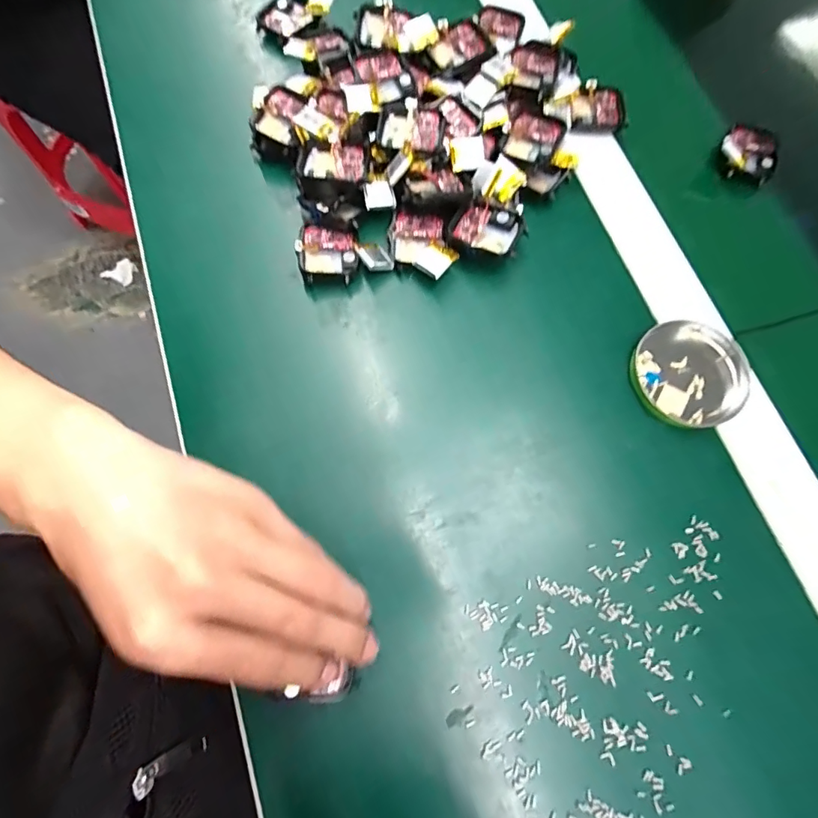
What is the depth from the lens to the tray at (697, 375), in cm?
27.3
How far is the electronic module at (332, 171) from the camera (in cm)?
28.9
